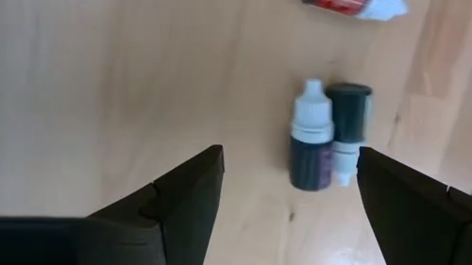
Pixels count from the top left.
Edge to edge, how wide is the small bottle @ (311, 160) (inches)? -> 0.7
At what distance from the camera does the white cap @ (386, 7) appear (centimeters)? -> 12.4
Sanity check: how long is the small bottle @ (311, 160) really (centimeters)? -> 5.0
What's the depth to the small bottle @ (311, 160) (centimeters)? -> 13.1
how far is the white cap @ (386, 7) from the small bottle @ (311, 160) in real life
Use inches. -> 2.8
